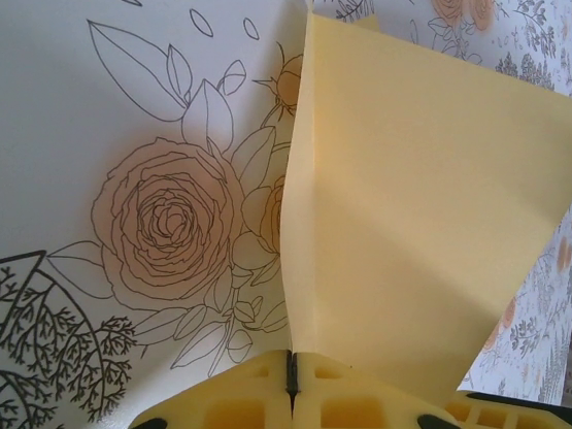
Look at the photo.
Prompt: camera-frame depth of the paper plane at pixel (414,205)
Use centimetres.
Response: Roughly 11.5 cm.

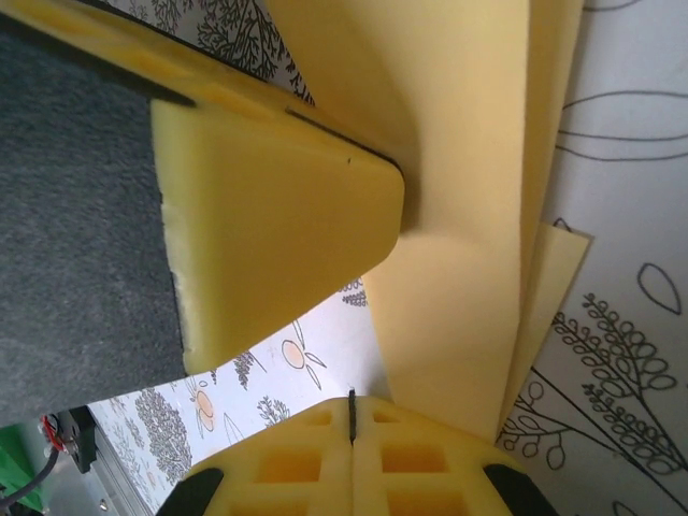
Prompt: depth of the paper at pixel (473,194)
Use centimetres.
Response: Roughly 6.4 cm.

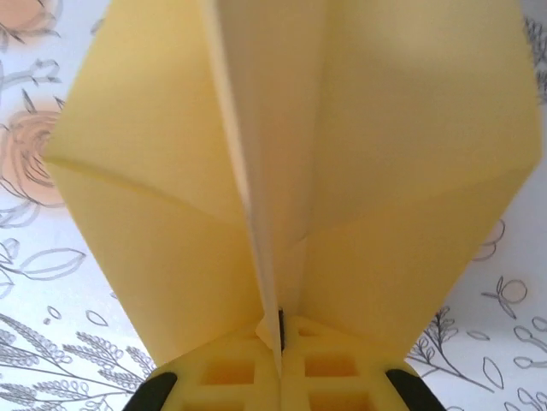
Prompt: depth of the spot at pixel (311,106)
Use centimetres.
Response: Roughly 8.7 cm.

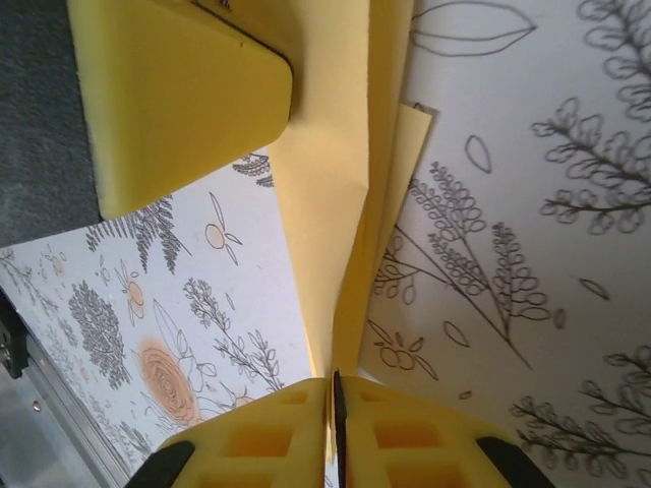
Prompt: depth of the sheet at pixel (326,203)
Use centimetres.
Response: Roughly 8.8 cm.

